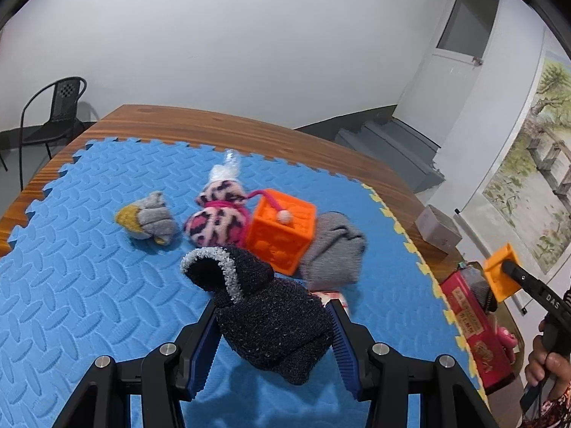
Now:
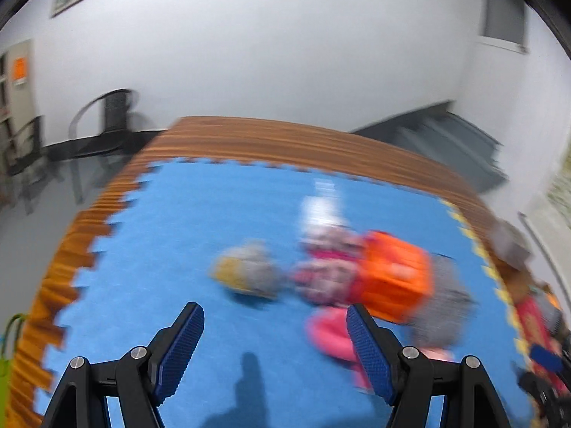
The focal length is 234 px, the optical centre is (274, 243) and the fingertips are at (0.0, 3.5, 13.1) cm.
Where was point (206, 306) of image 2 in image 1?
[110, 251]
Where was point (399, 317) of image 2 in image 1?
[291, 269]
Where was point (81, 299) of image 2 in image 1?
[11, 251]
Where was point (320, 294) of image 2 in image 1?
[202, 237]
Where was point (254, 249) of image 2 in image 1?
[152, 198]
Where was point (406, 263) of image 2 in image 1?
[292, 213]
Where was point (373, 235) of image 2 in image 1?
[263, 190]
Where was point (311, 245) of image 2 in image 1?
[199, 197]
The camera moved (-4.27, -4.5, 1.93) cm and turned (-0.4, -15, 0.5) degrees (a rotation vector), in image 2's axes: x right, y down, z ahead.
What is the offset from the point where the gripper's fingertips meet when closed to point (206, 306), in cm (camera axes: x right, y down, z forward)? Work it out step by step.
In image 1: (110, 251)
Lens distortion: significant, but it mostly cancels in the depth
With the camera's turn undone = (110, 251) rotated by (0.4, 15, -0.5) degrees = (189, 249)
Disparity in y = 249 − 306 = -57 px
Pixels from centre = 249 − 243 = 6 px
Depth = (focal length × move down − pixels from centre × move ahead) / disparity = (234 × (-4.5) − 6 × 1.93) / (-57) = (-1053 − 11.58) / (-57) = -1064.58 / (-57) = 18.7 cm
Right of the camera ≈ -5.8 cm
Down from the camera ≈ 5.3 cm
Offset = (right, down, depth) − fingertips = (-5.8, 5.3, 18.7) − (0.0, 3.5, 13.1) = (-5.8, 1.8, 5.6) cm
Would the fingertips close on that exact spot? no
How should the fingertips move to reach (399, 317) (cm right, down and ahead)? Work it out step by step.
In image 1: (291, 269)
Lens distortion: too large to triangulate
Depth by eye ≈ 18.2 cm
Right of the camera ≈ 11.3 cm
Down from the camera ≈ 6.7 cm
Offset = (right, down, depth) − fingertips = (11.3, 6.7, 18.2) − (0.0, 3.5, 13.1) = (11.3, 3.2, 5.1) cm
Would the fingertips close on that exact spot? no
